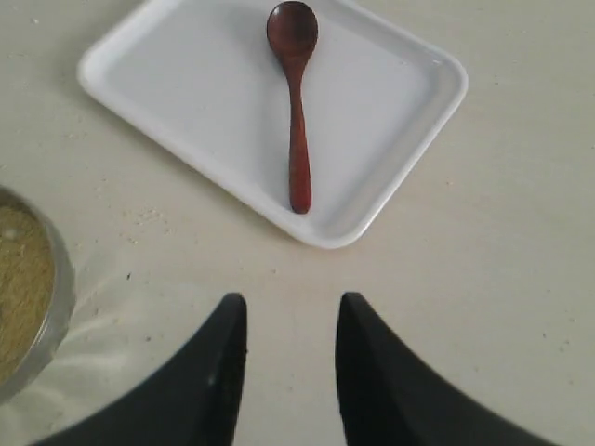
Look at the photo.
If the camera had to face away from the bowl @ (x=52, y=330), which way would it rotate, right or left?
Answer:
right
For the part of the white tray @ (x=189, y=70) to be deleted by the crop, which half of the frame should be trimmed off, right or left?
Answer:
left
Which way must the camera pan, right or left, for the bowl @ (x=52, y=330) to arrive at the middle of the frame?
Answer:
left
